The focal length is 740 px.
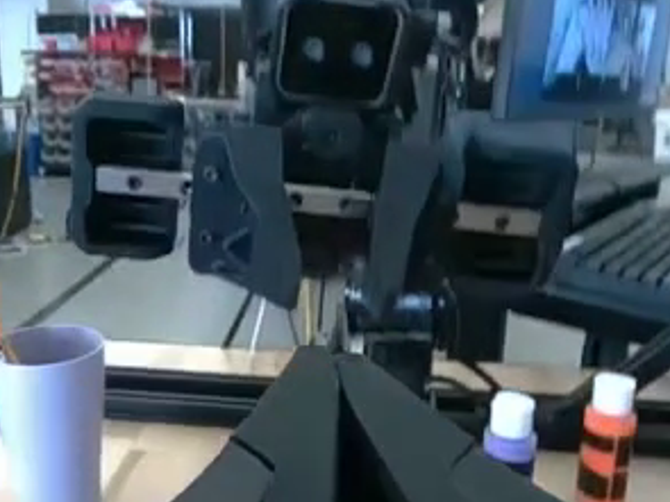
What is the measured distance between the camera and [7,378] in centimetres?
43.6

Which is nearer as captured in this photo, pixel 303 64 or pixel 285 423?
pixel 285 423

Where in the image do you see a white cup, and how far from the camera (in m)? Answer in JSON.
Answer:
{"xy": [48, 425], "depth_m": 0.449}

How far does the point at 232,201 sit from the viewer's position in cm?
25.5

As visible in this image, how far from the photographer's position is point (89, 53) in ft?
15.442

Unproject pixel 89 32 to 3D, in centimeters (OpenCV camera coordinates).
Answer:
(-161.4, -143.0, 468.2)

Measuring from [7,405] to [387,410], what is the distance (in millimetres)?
423

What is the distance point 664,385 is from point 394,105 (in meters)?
0.585

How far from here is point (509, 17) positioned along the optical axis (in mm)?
860

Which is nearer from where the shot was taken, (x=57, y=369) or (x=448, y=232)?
(x=448, y=232)

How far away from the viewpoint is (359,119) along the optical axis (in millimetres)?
283

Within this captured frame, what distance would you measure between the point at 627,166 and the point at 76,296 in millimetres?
2824

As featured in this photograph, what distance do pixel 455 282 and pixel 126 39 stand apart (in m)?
4.840

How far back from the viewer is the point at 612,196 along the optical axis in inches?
43.33

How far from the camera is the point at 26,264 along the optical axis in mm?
3891

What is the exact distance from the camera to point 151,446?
23.68 inches

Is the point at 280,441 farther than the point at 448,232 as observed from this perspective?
No

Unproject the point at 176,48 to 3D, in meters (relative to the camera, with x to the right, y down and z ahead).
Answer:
(-1.054, -1.330, 4.760)
